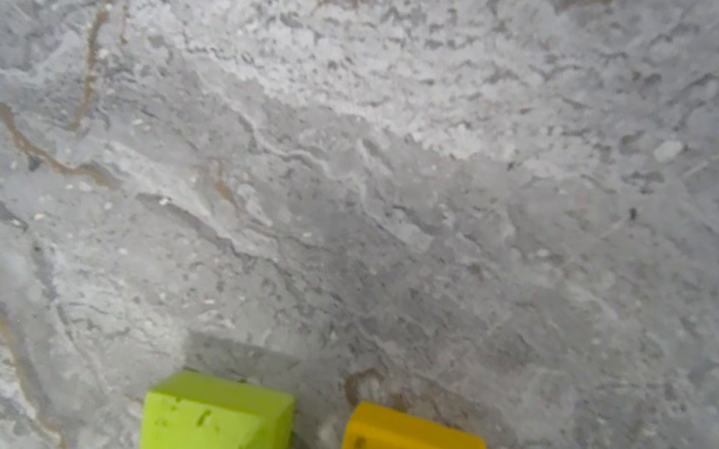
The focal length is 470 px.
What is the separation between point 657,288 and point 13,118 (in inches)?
6.00

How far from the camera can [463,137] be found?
0.101 m

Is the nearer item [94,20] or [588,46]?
[588,46]

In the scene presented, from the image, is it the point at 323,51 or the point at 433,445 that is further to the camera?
the point at 323,51

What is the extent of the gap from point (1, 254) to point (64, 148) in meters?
0.030

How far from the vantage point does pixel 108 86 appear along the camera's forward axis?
0.382ft

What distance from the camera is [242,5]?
111mm

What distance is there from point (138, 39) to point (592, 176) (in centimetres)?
10.6

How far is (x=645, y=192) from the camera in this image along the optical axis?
0.094 meters

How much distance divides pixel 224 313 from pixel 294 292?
0.017 metres

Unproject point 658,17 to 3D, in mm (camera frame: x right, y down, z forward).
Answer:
(60, -38, 95)

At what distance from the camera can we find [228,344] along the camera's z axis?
4.29 inches

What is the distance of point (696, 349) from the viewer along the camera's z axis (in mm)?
91

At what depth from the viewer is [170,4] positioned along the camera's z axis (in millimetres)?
114

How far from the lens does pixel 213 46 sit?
0.366 feet

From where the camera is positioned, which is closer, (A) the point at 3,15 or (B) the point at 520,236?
(B) the point at 520,236

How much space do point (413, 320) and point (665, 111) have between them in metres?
0.064

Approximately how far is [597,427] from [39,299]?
0.132 meters

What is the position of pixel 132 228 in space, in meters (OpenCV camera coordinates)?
(-0.054, 0.001, 0.114)

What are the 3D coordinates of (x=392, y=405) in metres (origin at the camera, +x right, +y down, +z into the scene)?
(0.007, 0.037, 0.102)

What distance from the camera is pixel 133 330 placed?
11.3 centimetres
